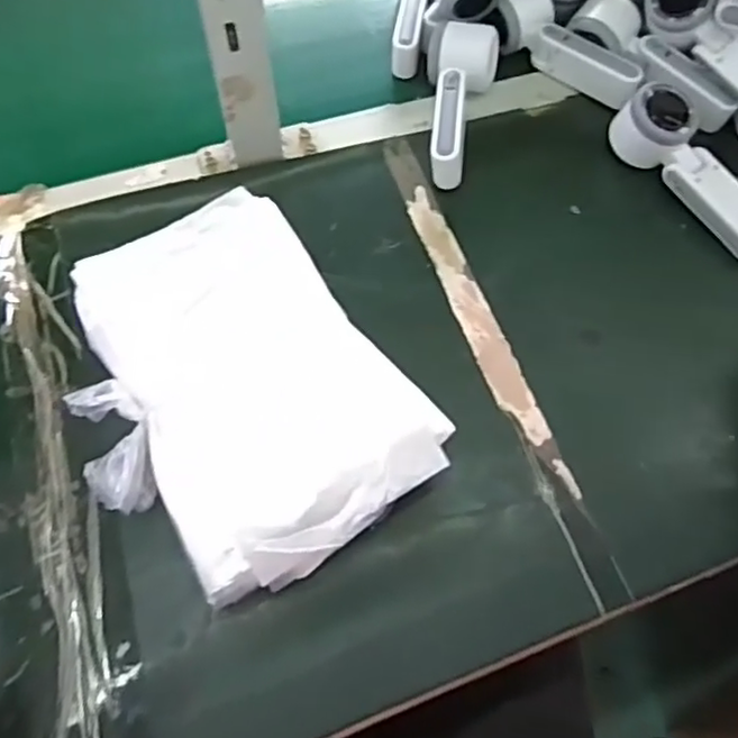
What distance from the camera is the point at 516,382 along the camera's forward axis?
1.700ft

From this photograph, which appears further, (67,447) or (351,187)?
(351,187)

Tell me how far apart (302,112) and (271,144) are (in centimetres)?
8.2

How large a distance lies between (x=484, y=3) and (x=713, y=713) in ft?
3.166

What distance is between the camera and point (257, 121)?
0.532m

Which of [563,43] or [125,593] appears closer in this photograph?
[125,593]

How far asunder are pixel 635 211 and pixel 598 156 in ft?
0.193

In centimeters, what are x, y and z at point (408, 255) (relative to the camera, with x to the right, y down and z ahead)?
(3.2, -9.5, 55.8)

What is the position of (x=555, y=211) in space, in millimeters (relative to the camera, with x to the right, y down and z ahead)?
(160, -138, 586)

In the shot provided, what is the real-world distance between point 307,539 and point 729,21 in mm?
535

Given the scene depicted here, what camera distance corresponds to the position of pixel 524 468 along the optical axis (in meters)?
0.491

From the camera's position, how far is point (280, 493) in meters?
0.448

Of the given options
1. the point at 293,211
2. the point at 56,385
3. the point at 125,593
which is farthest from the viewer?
the point at 293,211

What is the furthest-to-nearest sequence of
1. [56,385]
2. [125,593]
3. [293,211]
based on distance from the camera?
[293,211] → [56,385] → [125,593]

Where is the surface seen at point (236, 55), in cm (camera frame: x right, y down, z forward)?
(-9.2, -22.1, 47.1)

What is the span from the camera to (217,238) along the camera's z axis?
490mm

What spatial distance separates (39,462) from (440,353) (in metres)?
0.284

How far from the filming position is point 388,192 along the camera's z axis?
0.578 metres

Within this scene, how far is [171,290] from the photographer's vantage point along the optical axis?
1.564 ft

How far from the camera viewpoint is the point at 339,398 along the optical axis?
0.474 m

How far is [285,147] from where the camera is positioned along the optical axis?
0.587 metres

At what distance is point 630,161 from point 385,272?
0.802ft
